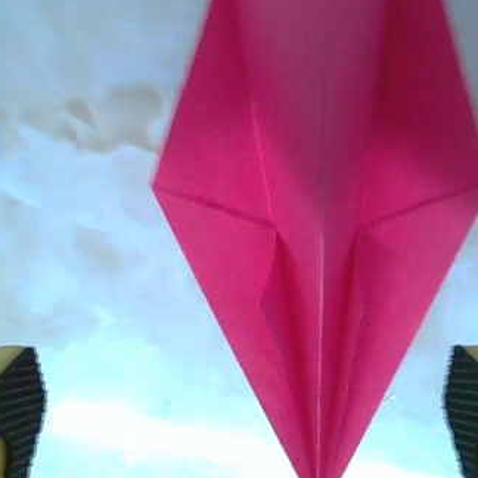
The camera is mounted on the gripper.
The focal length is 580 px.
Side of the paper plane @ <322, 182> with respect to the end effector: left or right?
The paper plane @ <322, 182>? right.

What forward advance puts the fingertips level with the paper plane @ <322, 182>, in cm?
Around 10.4 cm forward.

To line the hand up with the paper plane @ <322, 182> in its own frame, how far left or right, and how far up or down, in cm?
Move 2.7 cm right and 2.1 cm down.

